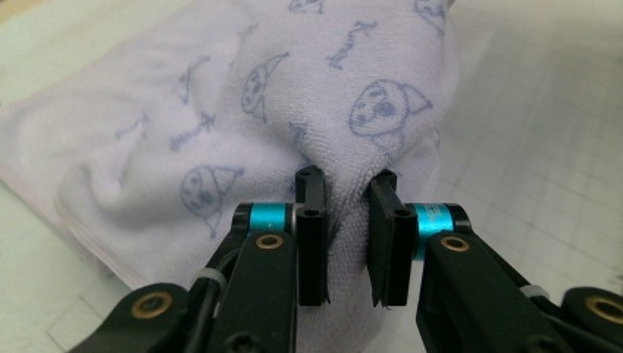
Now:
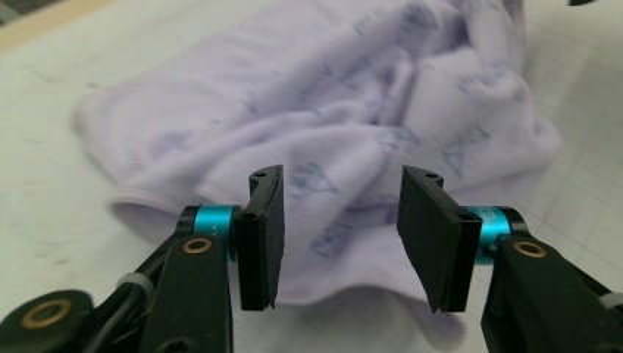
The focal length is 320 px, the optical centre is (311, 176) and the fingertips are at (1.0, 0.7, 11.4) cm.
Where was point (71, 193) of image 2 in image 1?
out of view
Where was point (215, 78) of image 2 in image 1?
[130, 83]
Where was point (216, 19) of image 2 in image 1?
[131, 24]
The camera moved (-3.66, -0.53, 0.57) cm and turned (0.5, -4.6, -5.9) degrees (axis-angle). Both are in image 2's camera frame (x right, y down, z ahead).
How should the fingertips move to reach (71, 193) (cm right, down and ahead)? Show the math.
Match in image 1: out of view, so can't triangulate
Depth ~ 19.9 cm
Right of the camera ~ -15.1 cm
Down from the camera ~ 1.1 cm
Offset = (right, down, depth) - fingertips = (-15.1, 1.1, 19.9) - (1.0, 0.7, 11.4) = (-16.1, 0.4, 8.5) cm
Between the fingers? no
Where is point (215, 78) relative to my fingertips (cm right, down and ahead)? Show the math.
Match in image 1: (130, 83)
Lens distortion: small
Without the rotation = (130, 83) rotated by (-0.5, 4.6, 5.9) degrees = (173, 74)
Shift in x = 173 - 215 = -42 px
Pixels from centre = 173 - 311 = -138 px
Depth = (focal length * move right - pixels from centre * move ahead) / shift = (320 * (-3.66) - (-138) * 0.57) / (-42) = (-1171.2 - (-78.66)) / (-42) = -1092.54 / (-42) = 26.0 cm
Right of the camera = (x - centre x) * depth / focal length = (215 - 311) * 26.0 / 320 = -7.8 cm
Down from the camera = (y - centre y) * depth / focal length = (78 - 176) * 26.0 / 320 = -8.0 cm
Offset = (right, down, depth) - fingertips = (-7.8, -8.0, 26.0) - (1.0, 0.7, 11.4) = (-8.8, -8.7, 14.6) cm
Between the fingers? no
